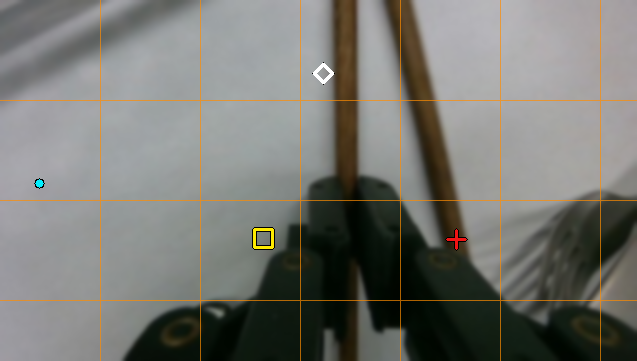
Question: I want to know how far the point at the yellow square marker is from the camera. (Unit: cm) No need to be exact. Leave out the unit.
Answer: 11

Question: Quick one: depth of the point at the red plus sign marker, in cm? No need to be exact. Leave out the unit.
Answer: 11

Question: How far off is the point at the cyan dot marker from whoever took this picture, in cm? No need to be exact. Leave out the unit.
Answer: 10

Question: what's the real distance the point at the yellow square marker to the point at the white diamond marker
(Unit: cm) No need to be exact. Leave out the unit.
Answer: 5

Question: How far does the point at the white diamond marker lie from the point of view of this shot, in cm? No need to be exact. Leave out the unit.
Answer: 11

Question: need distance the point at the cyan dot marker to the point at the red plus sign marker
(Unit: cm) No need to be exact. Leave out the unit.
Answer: 13

